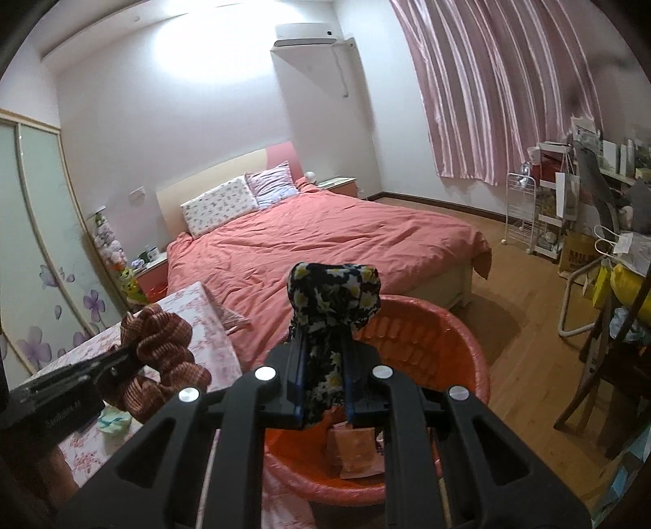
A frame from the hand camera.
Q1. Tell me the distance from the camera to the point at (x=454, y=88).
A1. Approx. 1.60 m.

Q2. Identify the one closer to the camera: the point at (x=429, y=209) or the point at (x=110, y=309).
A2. The point at (x=110, y=309).

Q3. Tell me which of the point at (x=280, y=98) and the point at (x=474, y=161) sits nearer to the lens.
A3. The point at (x=474, y=161).

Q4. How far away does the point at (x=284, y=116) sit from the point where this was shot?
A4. Approx. 2.35 m.

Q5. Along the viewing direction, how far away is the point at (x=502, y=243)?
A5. Approx. 1.61 m.

